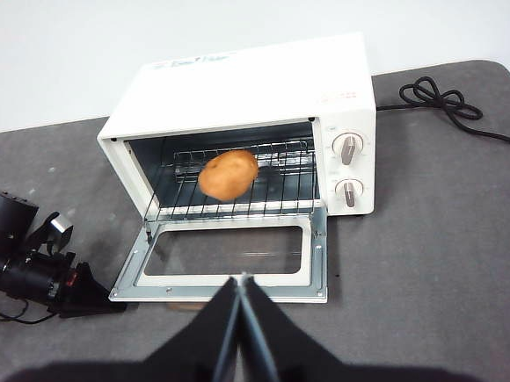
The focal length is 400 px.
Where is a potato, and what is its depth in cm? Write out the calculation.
Position in the image: (229, 173)
Opposite edges: (200, 190), (257, 162)
Size in the image = sqrt((257 - 200)^2 + (190 - 162)^2) = 64 px
Physical size: about 8.9 cm
Depth = focal length * physical size / size in the image = 400 * 8.9 / 64 = 55.6 cm
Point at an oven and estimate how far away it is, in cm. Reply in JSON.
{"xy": [245, 79], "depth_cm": 55.4}
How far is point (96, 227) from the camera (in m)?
0.70
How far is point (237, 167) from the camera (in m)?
0.54
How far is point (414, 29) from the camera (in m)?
0.81
